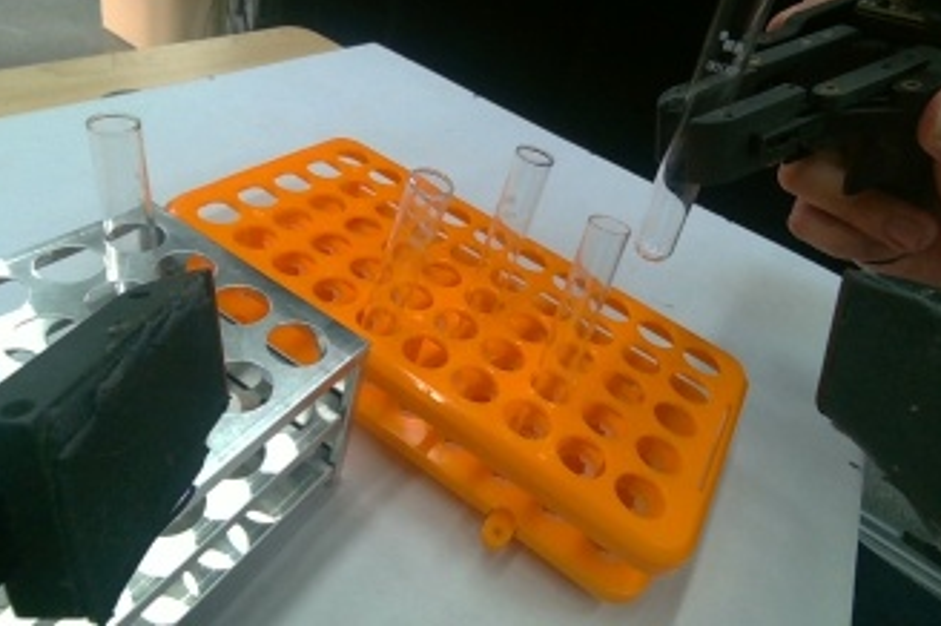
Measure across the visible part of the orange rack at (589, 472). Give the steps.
Physical span ≈ 23.9 cm
Edges: (176, 200), (708, 507)
Span in pixels = sqrt((708 - 176)^2 + (507 - 200)^2) = 614 px
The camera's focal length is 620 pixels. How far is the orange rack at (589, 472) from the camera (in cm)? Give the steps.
Depth = focal length * physical span / span in pixels = 620 * 23.9 / 614 = 24.1 cm
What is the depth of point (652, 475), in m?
0.212
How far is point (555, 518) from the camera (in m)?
0.223
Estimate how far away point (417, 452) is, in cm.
23.4
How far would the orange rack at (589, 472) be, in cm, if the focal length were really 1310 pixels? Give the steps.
Depth = focal length * physical span / span in pixels = 1310 * 23.9 / 614 = 51.0 cm
